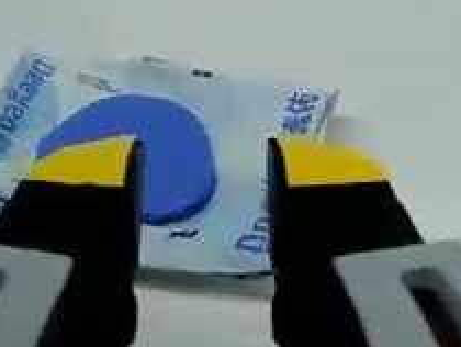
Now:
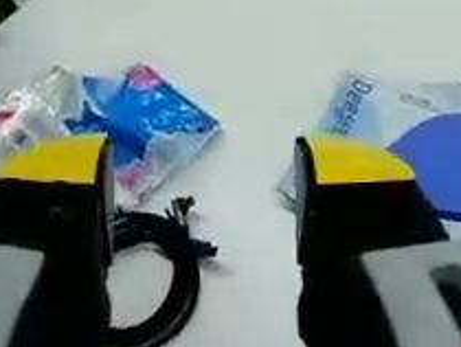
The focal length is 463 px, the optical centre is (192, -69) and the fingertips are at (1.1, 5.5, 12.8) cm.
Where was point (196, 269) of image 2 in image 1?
out of view
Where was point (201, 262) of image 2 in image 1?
out of view
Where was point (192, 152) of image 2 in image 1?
out of view
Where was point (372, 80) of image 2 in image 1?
[53, 59]
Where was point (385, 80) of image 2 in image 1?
[66, 59]
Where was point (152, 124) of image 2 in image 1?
out of view
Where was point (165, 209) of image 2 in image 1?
out of view
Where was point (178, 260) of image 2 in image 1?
out of view
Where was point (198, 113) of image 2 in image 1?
out of view
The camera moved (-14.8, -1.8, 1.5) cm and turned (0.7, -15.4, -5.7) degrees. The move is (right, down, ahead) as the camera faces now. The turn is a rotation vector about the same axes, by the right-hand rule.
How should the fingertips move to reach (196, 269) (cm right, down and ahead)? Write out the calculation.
In image 1: out of view, so can't triangulate
Depth by eye ≈ 23.3 cm
Right of the camera ≈ 0.2 cm
Down from the camera ≈ 21.2 cm
Offset = (right, down, depth) - fingertips = (0.2, 21.2, 23.3) - (1.1, 5.5, 12.8) = (-0.9, 15.7, 10.5) cm
Is that point where the fingertips would close? no
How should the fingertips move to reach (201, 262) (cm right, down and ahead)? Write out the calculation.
In image 1: out of view, so can't triangulate
Depth by eye ≈ 24.2 cm
Right of the camera ≈ 0.6 cm
Down from the camera ≈ 21.4 cm
Offset = (right, down, depth) - fingertips = (0.6, 21.4, 24.2) - (1.1, 5.5, 12.8) = (-0.5, 15.9, 11.4) cm
Is that point where the fingertips would close? no
